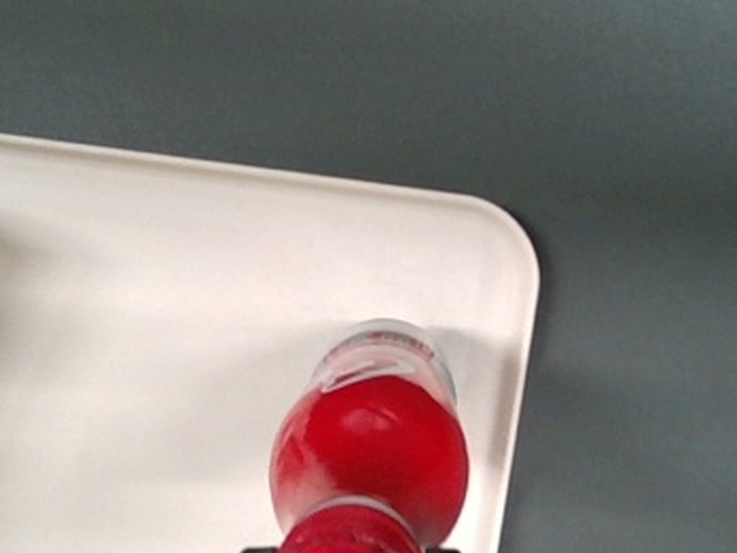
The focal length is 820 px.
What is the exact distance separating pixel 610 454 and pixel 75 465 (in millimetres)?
231

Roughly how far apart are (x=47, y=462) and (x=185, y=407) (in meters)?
0.067

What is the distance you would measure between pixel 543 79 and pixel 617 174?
50mm

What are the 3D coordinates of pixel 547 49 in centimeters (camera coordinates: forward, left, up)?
(33.9, -7.4, 9.3)

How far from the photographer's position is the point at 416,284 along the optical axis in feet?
1.121

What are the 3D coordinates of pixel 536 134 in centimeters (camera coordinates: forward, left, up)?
(33.9, -7.0, 5.8)

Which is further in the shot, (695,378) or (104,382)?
(104,382)

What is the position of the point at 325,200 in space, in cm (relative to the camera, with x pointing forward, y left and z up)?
(34.5, 1.8, 3.2)

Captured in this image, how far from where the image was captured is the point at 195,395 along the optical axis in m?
0.352

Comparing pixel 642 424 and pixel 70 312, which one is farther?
pixel 70 312

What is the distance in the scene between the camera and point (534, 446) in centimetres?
33.9

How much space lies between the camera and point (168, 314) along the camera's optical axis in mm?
353

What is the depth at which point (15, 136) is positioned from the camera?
0.358 metres

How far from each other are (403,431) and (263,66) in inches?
8.40

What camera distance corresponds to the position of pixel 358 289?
34.4cm

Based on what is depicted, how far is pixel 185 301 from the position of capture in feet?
1.154

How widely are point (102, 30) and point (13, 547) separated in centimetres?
23.0

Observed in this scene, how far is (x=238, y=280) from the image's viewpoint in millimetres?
349

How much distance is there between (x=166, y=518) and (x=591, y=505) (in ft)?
0.601

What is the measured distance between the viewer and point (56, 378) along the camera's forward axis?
1.173 feet
